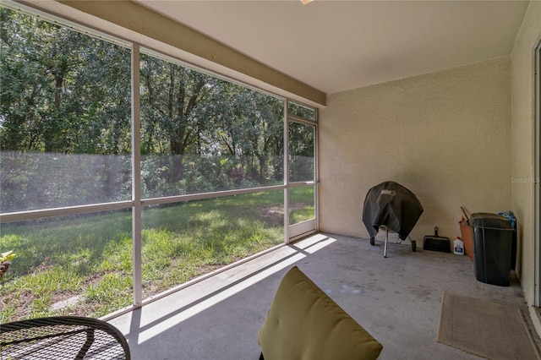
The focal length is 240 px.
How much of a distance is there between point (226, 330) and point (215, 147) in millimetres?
2025

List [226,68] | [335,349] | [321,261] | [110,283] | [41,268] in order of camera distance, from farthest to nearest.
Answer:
[321,261] → [226,68] → [110,283] → [41,268] → [335,349]

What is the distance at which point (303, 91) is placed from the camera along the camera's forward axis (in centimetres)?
423

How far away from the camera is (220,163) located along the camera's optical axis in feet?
10.4

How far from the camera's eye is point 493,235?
8.84ft

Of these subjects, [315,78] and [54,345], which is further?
[315,78]

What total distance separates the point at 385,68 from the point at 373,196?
6.33ft

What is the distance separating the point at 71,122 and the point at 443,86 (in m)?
4.70

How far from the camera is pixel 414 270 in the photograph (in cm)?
310

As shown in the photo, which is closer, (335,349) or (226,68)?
(335,349)

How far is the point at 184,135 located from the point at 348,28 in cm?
211

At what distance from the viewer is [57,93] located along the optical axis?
6.20ft

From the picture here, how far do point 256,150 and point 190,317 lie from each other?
2374 mm

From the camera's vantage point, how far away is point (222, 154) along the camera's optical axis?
321cm

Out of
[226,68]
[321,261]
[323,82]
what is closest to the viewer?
[226,68]

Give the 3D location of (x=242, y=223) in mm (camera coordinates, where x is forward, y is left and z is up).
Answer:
(3539, 414, -637)

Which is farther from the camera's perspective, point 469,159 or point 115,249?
point 469,159

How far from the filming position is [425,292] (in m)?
2.55

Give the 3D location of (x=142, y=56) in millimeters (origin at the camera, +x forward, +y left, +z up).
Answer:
(2406, 1274, 1232)

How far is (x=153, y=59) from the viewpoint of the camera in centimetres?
250

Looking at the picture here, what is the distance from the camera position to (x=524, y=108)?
246 cm

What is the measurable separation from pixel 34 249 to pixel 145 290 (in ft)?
3.38

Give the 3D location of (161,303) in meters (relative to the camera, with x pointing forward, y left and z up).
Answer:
(2.39, 1.07, -1.22)
